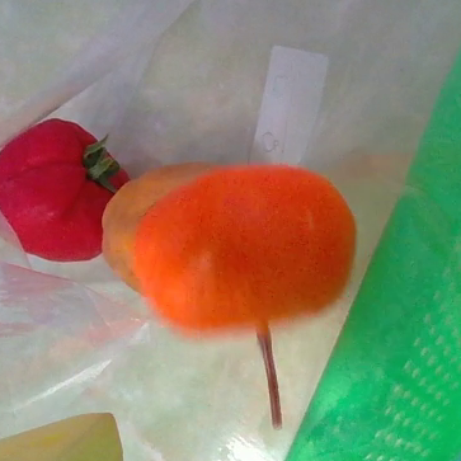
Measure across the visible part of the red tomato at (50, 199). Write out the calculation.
Actual size ≈ 6.0 cm
Edges: (11, 224), (114, 160)
Size in pixels = √((114 − 11)² + (224 − 160)²) = 121 px
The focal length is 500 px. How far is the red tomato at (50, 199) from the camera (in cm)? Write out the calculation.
Distance = focal length × actual size / size in pixels = 500 × 6.0 / 121 = 24.8 cm
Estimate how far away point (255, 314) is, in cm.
13.3
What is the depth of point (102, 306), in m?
0.291
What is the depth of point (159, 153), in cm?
28.8
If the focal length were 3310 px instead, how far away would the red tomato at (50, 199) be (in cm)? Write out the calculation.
Distance = focal length × actual size / size in pixels = 3310 × 6.0 / 121 = 164.1 cm
